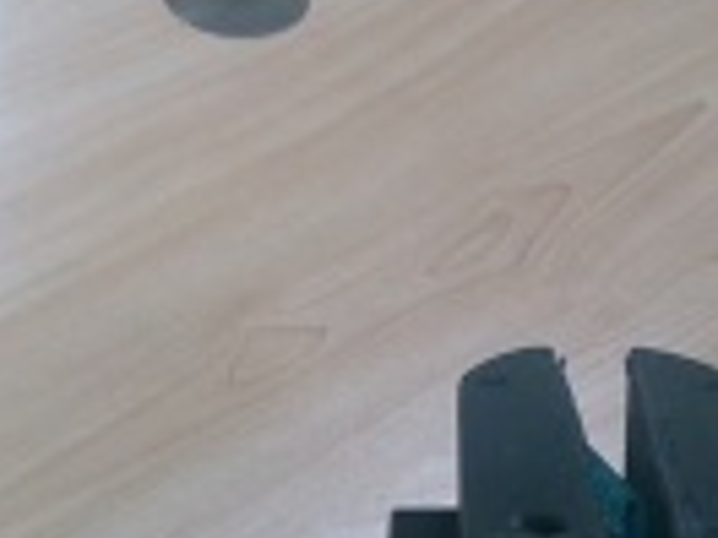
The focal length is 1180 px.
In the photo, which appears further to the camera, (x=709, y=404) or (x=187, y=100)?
(x=187, y=100)

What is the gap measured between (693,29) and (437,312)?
177 mm

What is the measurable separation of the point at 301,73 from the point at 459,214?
78mm

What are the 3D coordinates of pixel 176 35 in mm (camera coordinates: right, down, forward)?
(-58, -75, 404)

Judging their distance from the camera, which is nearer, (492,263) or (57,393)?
(57,393)

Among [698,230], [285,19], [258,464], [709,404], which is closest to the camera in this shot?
[709,404]

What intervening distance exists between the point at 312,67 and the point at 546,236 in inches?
3.94

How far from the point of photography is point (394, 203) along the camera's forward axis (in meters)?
0.360

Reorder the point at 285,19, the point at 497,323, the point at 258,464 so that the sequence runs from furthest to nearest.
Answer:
the point at 285,19
the point at 497,323
the point at 258,464

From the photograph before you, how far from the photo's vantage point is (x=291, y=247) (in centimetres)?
34.5

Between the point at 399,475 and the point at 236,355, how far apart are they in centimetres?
5.5

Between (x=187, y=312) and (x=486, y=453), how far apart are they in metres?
0.241

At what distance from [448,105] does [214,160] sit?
80mm

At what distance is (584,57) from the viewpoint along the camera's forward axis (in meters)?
0.420

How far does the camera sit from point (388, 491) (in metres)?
0.291

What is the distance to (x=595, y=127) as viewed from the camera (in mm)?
395

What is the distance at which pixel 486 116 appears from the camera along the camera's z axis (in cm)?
39.2

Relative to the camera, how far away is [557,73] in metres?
0.412

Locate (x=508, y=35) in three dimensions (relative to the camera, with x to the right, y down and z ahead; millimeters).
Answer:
(54, -82, 423)

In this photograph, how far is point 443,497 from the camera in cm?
29.1

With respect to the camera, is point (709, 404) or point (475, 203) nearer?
point (709, 404)

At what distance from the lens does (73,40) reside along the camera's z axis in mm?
397

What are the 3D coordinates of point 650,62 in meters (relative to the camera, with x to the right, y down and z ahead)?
(0.104, -0.073, 0.421)
